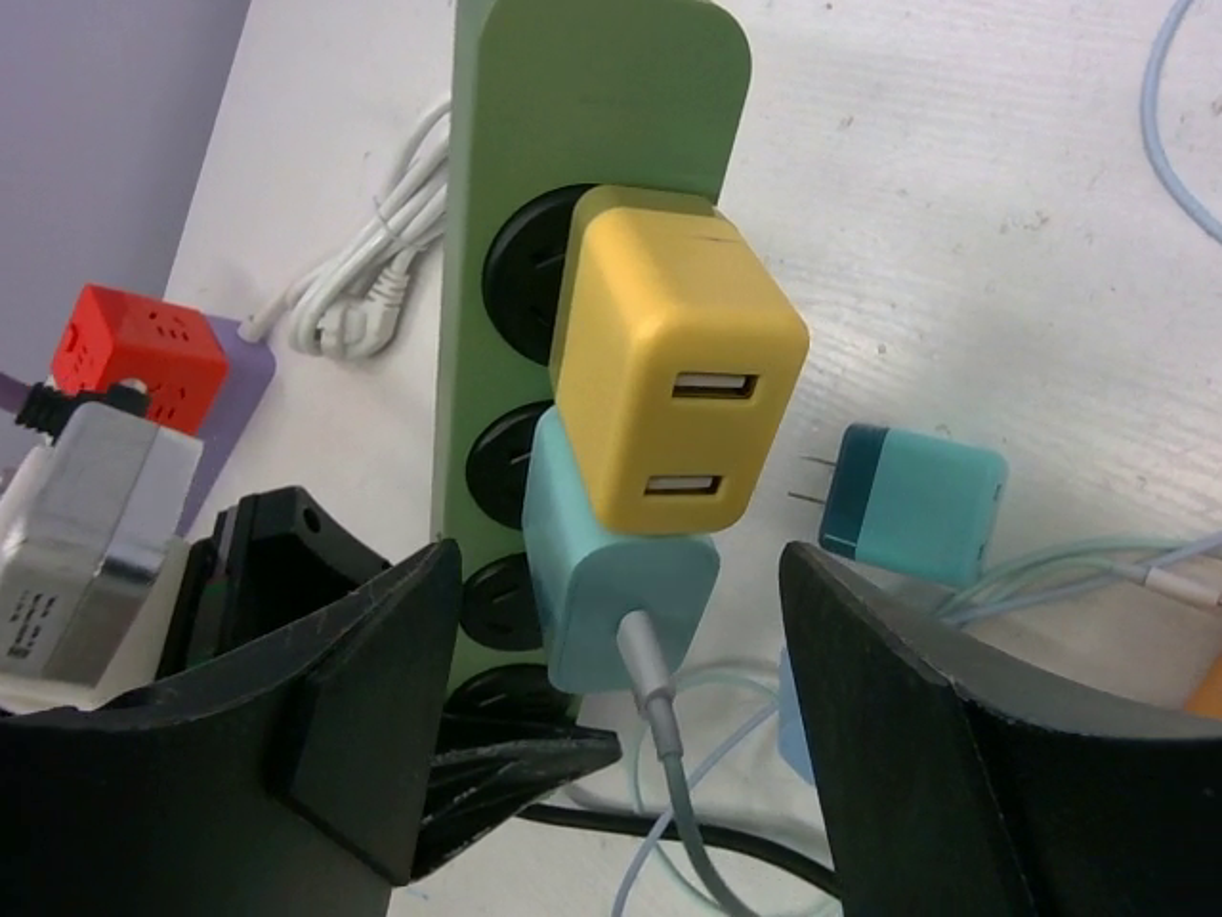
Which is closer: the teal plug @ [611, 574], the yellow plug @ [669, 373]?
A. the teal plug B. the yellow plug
B. the yellow plug
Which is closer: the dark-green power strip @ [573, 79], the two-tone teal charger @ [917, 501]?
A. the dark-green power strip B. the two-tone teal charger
A. the dark-green power strip
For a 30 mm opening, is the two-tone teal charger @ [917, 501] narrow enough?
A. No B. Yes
A. No
